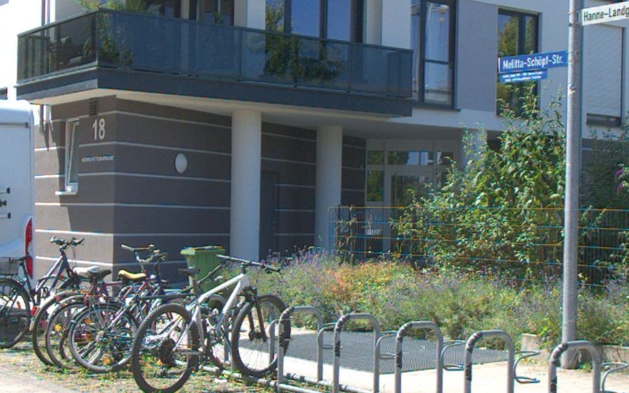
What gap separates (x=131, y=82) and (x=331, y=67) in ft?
17.4

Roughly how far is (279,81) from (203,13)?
2.75 m

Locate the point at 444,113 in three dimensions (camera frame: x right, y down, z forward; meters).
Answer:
(2.72, -1.68, 23.55)

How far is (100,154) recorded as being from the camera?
63.0ft

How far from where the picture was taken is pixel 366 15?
22608mm

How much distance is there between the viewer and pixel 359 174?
27.3m

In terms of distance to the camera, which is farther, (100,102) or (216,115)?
(216,115)

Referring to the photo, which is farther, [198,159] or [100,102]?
[198,159]

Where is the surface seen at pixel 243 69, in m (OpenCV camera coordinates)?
(-1.29, -2.19, 19.79)

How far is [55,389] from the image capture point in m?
8.65

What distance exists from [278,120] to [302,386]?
1506 centimetres

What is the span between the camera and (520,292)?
12.7 m

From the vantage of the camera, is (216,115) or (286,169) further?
(286,169)

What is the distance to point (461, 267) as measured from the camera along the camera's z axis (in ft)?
43.8

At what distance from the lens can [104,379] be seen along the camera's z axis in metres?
9.15

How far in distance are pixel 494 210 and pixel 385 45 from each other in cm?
872

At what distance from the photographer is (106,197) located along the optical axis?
19.0 m

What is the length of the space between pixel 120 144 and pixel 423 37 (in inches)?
297

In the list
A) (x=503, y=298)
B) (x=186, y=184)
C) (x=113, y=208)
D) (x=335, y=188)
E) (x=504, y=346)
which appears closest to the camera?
(x=504, y=346)

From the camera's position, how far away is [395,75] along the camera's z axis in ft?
73.9

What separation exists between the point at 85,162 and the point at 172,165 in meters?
1.62

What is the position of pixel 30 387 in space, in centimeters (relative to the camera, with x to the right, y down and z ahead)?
(-234, 150, 887)

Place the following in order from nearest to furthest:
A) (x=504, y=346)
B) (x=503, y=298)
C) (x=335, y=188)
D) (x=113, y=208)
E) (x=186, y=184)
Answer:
1. (x=504, y=346)
2. (x=503, y=298)
3. (x=113, y=208)
4. (x=186, y=184)
5. (x=335, y=188)
